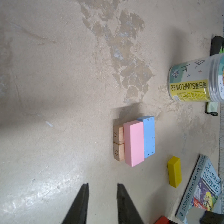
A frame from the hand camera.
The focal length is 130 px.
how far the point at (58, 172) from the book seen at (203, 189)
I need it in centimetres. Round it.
44 cm.
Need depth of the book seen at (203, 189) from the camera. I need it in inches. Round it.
16 in.
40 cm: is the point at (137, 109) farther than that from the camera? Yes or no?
No.
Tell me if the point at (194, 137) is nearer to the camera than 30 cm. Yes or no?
No.
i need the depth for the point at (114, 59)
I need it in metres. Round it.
0.20 m.
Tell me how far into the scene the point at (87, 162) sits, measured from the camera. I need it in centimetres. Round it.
18 cm.
